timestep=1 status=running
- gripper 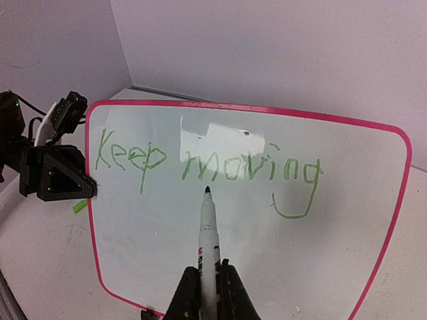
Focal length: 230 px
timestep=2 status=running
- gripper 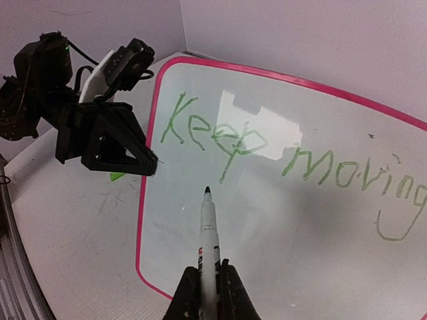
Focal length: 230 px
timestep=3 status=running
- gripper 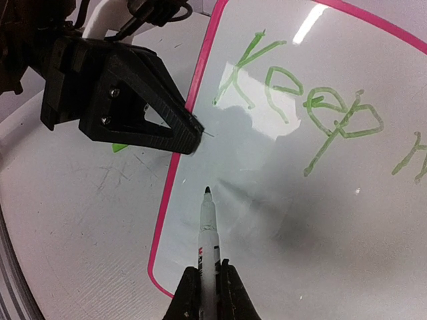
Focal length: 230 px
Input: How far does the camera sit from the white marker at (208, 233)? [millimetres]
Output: 104 mm
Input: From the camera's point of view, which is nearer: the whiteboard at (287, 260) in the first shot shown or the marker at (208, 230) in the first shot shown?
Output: The marker
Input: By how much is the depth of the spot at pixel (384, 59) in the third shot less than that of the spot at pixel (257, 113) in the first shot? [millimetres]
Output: 102 mm
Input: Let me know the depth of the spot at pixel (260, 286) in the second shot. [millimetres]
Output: 198 mm
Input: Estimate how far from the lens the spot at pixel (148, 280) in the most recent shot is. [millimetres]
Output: 245 mm
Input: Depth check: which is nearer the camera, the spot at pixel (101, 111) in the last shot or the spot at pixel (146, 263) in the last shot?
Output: The spot at pixel (101, 111) in the last shot
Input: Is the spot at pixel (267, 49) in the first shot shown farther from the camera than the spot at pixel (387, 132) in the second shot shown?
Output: Yep
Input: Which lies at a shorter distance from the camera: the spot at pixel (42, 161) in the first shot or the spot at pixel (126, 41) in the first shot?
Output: The spot at pixel (42, 161) in the first shot
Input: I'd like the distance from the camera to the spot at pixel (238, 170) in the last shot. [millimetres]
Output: 140 mm
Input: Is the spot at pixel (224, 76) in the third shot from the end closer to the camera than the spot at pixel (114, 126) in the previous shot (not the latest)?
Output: Nope
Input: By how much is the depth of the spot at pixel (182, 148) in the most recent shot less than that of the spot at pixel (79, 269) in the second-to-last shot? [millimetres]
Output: 166 mm
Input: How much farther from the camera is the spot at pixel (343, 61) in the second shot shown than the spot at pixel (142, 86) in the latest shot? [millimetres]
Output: 318 mm
